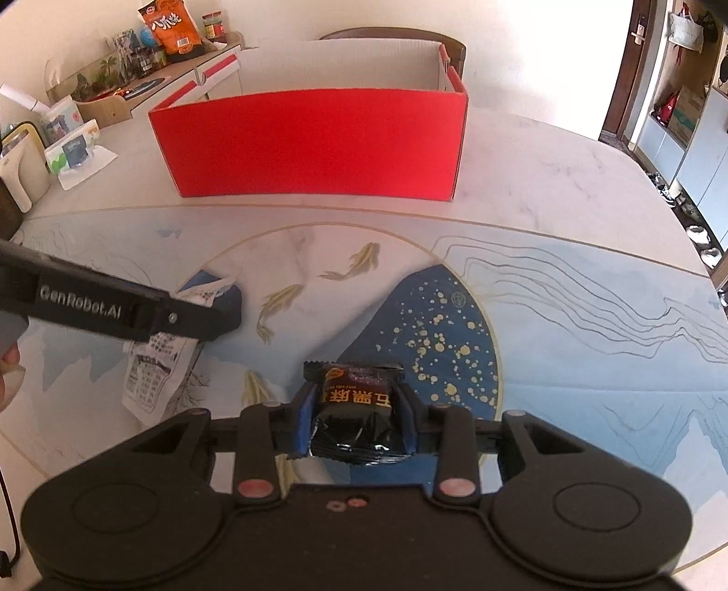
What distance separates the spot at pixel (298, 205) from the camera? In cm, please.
30.2 centimetres

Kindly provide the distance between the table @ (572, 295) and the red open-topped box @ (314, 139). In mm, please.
243 millimetres

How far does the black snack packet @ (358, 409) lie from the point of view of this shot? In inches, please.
4.9 inches

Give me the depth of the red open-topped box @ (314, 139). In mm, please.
259 millimetres

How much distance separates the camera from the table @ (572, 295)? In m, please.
0.236 metres

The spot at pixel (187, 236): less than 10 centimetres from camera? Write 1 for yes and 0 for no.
0

